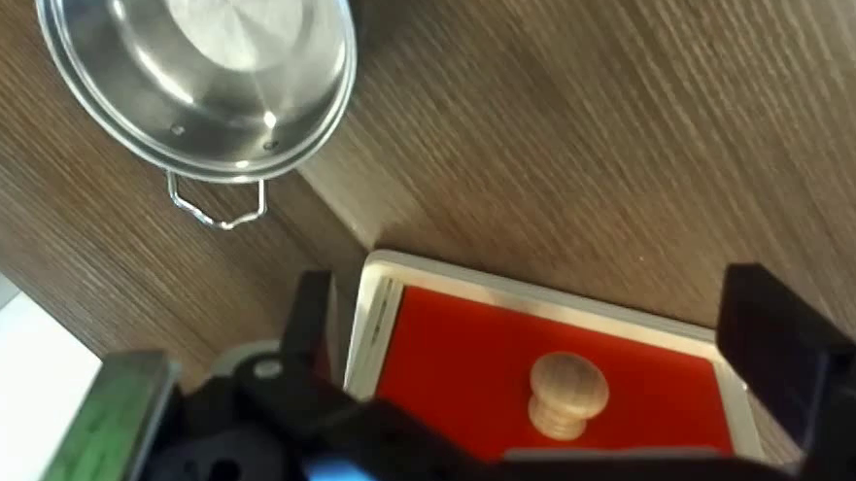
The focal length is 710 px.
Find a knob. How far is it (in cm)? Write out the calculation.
Pixel: (568, 401)
Endpoints: (532, 394), (608, 399)
Size in pixels = √((608 − 532)² + (399 − 394)²) = 76 px
True size ≈ 2.3 cm
Distance = focal length × true size ÷ size in pixels = 710 × 2.3 ÷ 76 = 21.5 cm
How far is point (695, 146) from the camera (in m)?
0.227
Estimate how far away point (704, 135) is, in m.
0.225
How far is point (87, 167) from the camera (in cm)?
28.7
